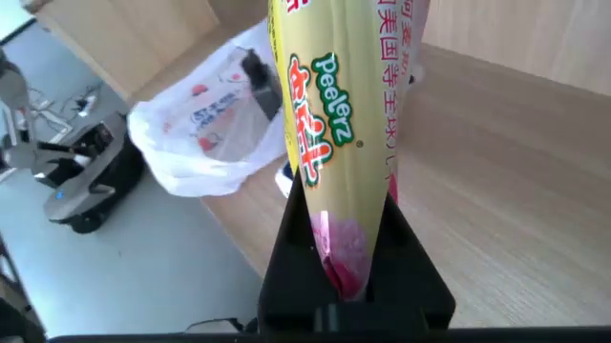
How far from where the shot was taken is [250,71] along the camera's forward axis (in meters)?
0.489

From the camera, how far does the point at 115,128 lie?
1.853 m
